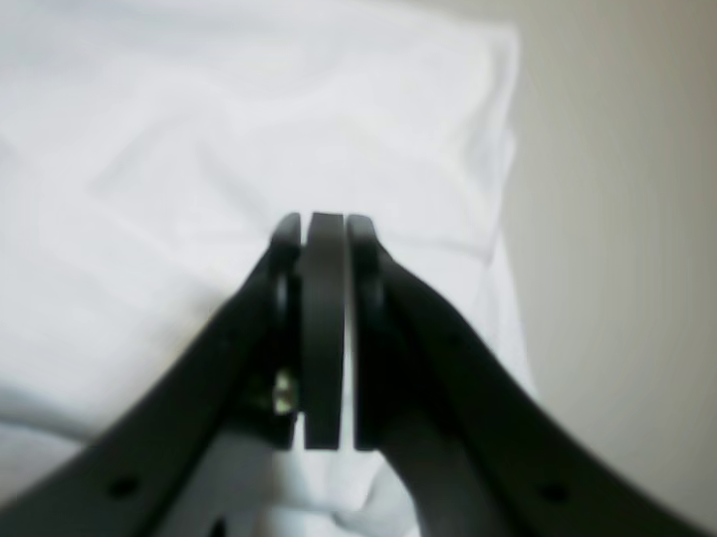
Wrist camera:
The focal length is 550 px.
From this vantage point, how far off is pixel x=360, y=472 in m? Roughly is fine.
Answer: 0.15 m
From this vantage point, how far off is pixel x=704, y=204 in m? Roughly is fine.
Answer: 0.27 m
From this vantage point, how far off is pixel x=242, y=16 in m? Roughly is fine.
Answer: 0.17 m
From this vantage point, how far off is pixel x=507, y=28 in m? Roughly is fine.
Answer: 0.23 m
